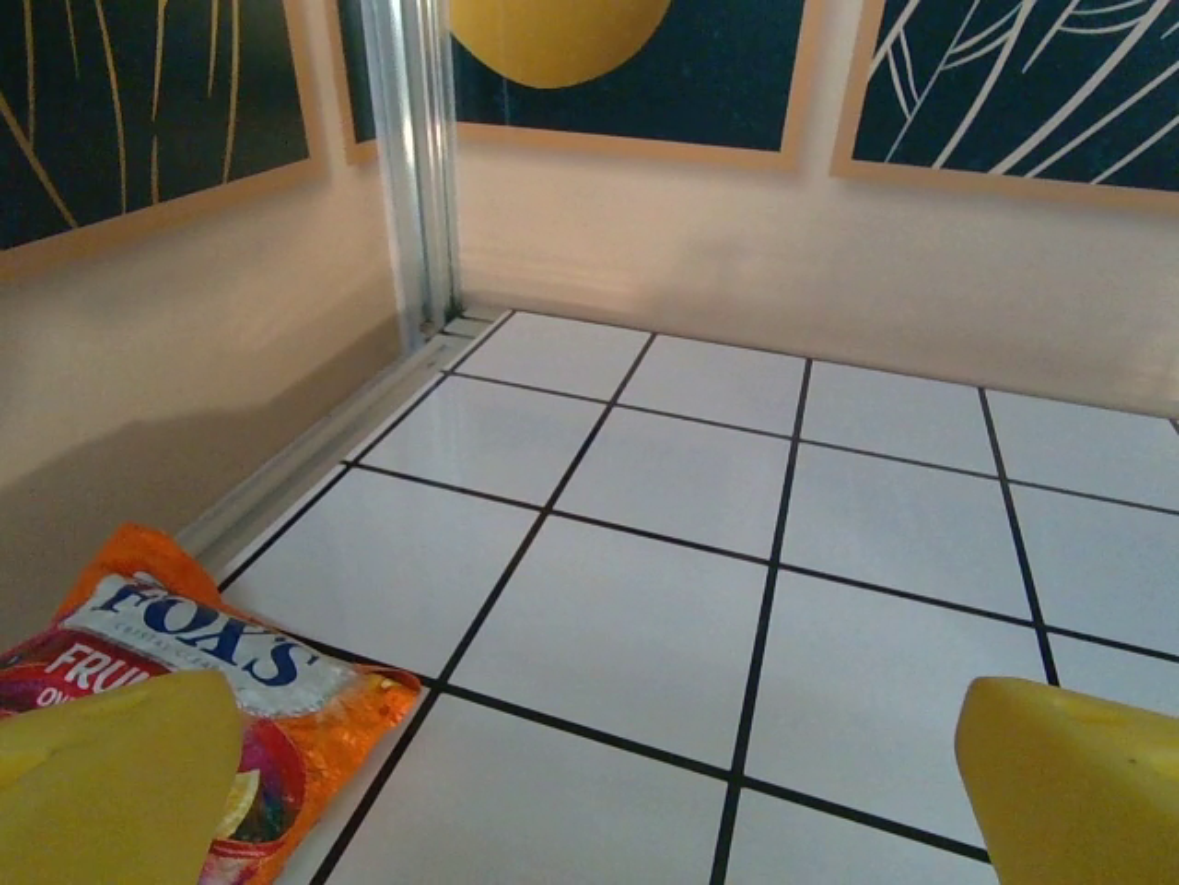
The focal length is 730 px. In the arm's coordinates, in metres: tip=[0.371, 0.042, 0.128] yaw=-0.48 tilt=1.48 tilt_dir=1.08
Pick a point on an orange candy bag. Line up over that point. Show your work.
Orange candy bag: at (144, 616)
Spot straight below the gripper: below the image
Gap right in the image ≈ -0.129 m
Gap up in the image ≈ 0.095 m
Image right, in the arm's axes = (cos(yaw), sin(yaw)) = (cos(-0.48), sin(-0.48)) = (0.887, -0.462)
Image up, in the arm's axes = (-sin(yaw), cos(yaw)) = (0.462, 0.887)
Move = gap right × image right + gap up × image up = -0.129 × (0.887, -0.462) + 0.095 × (0.462, 0.887) = (-0.071, 0.144) m
New position = tip + move = (0.371, 0.042) + (-0.071, 0.144) = (0.300, 0.186) m
Length of the move = √((-0.071)² + 0.144²) = 0.161 m
Lined up before moving (within 0.02 m)? 0.161 ≥ 0.02, so no
